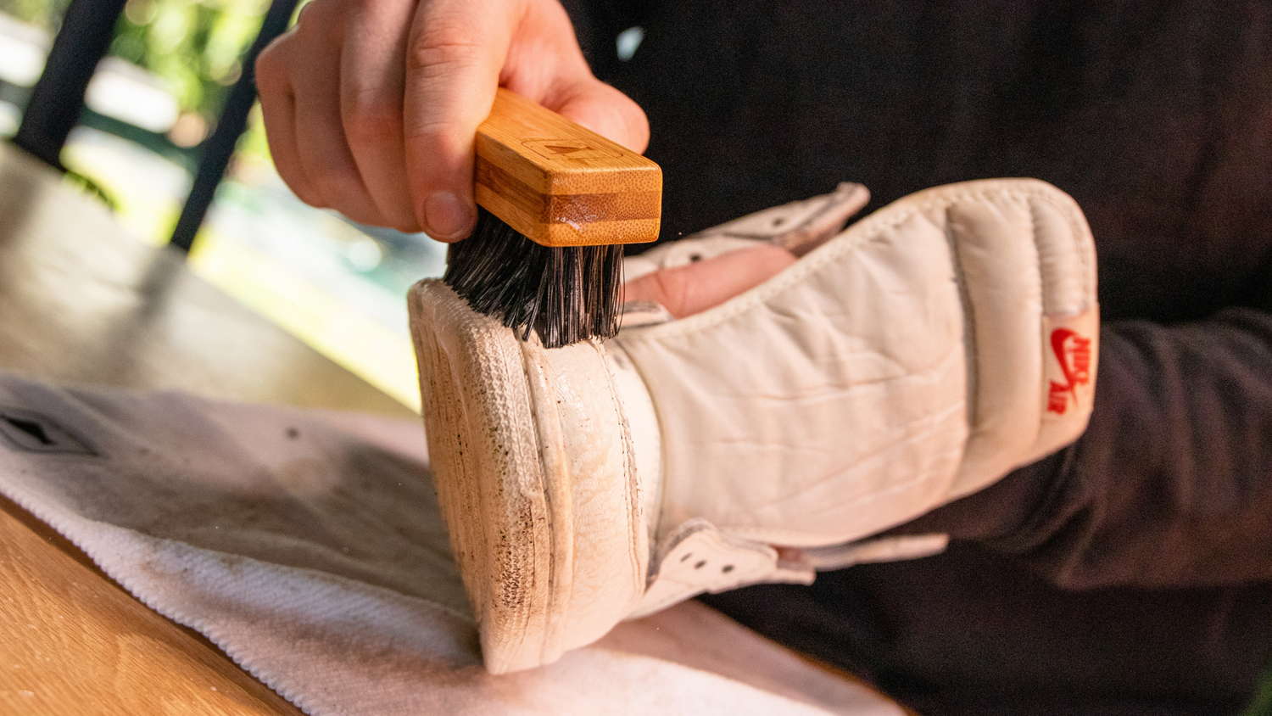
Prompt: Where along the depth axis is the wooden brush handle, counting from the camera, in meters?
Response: About 0.236 m

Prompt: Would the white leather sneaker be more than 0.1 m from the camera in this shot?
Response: Yes

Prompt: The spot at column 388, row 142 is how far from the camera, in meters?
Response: About 0.307 m

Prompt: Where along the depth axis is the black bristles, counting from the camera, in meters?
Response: About 0.280 m

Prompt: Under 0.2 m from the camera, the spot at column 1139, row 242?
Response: No

